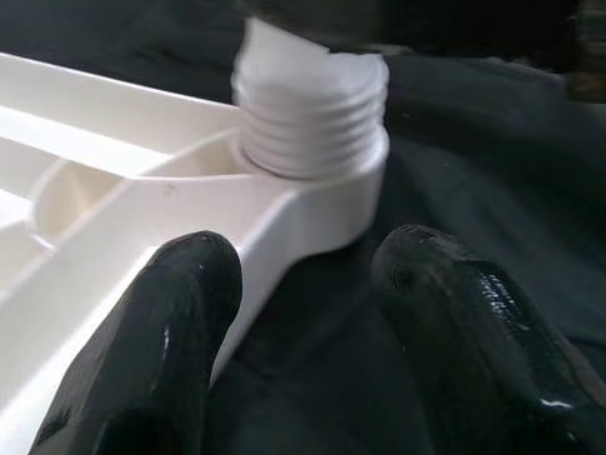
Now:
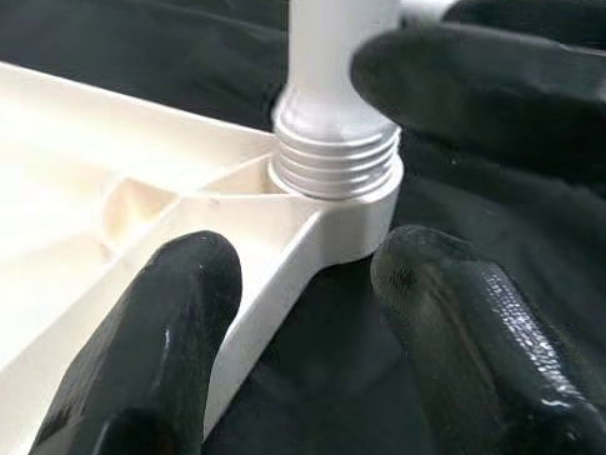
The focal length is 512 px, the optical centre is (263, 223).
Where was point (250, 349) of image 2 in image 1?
hidden
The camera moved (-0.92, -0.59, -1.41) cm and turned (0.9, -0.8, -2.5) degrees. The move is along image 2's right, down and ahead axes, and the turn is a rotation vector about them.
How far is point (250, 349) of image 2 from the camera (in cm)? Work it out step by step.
Same point in image 1: hidden, so can't triangulate
Estimated depth ≈ 16.2 cm
